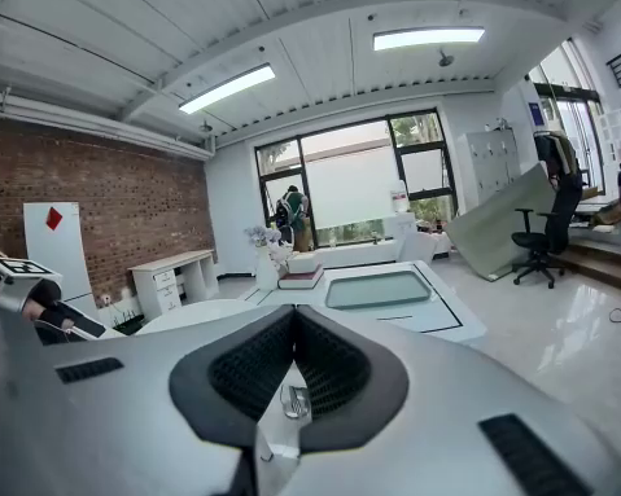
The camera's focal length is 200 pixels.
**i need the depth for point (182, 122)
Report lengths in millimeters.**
2444

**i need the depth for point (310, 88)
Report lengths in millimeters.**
2318

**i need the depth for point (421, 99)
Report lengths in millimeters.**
2497

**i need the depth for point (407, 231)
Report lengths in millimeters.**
2670

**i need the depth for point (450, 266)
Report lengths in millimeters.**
2605

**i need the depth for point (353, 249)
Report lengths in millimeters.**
3216

